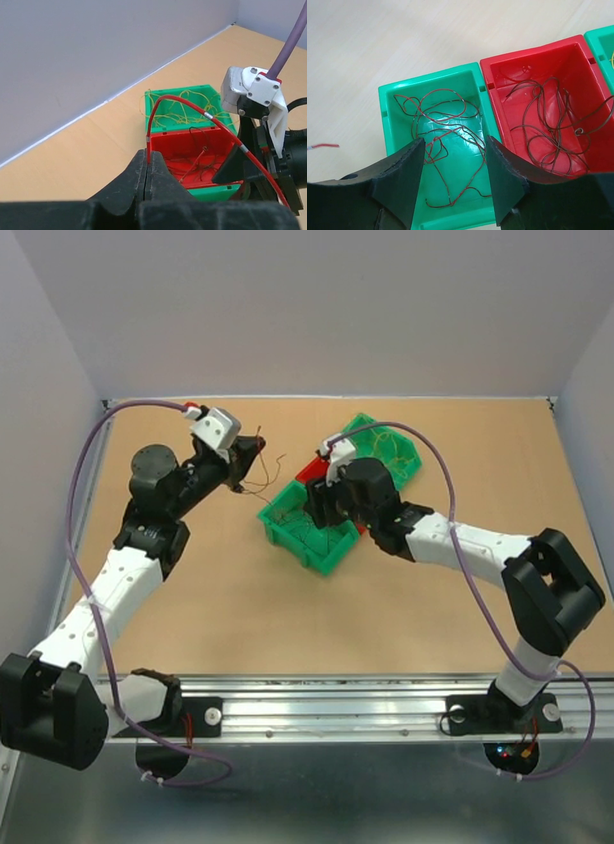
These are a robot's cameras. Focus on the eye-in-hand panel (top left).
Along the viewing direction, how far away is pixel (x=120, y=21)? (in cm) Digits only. 58.1
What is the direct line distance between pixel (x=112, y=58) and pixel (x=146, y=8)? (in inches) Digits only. 5.7
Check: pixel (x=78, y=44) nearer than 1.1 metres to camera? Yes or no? Yes
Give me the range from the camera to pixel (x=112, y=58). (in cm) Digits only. 61.9
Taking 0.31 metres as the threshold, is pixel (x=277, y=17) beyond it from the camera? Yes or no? Yes
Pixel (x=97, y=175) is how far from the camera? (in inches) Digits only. 19.9
